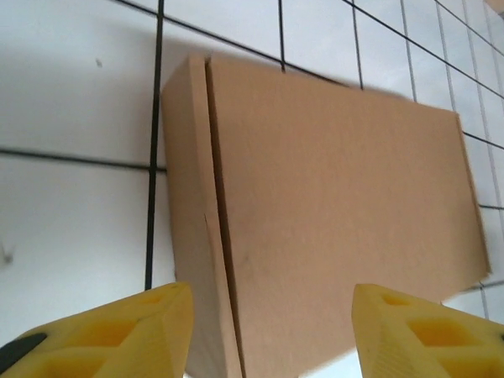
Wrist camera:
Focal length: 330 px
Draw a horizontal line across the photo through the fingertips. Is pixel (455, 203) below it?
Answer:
no
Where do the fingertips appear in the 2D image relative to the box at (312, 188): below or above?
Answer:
below
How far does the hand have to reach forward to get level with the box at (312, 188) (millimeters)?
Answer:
97
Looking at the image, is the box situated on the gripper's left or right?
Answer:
right
